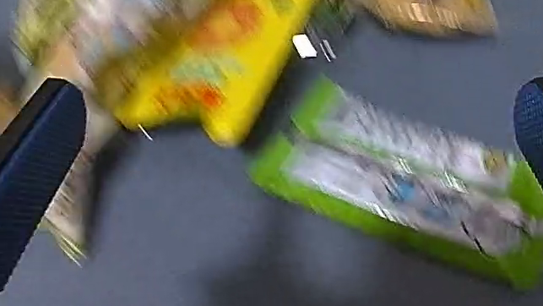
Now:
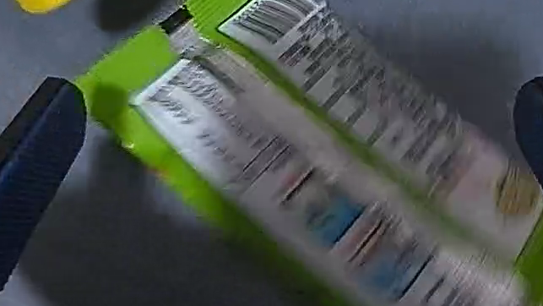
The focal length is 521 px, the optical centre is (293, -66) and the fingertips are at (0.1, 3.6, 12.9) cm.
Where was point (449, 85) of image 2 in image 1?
[440, 121]
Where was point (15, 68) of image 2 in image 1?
[203, 184]
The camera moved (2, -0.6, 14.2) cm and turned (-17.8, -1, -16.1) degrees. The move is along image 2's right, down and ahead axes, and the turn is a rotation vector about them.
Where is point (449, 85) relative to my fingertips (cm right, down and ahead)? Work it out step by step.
In image 1: (440, 121)
Lens distortion: too large to triangulate
Depth ≈ 16.4 cm
Right of the camera ≈ 5.2 cm
Down from the camera ≈ 5.1 cm
From the fingertips = (right, down, depth) − fingertips = (5.2, 5.1, 16.4) − (0.1, 3.6, 12.9) = (5.1, 1.5, 3.5) cm
Between the fingers? no
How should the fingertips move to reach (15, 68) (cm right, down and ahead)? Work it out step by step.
In image 1: (203, 184)
Lens distortion: too large to triangulate
Depth ≈ 14.6 cm
Right of the camera ≈ -8.9 cm
Down from the camera ≈ 4.3 cm
From the fingertips = (right, down, depth) − fingertips = (-8.9, 4.3, 14.6) − (0.1, 3.6, 12.9) = (-9.0, 0.7, 1.7) cm
Between the fingers? no
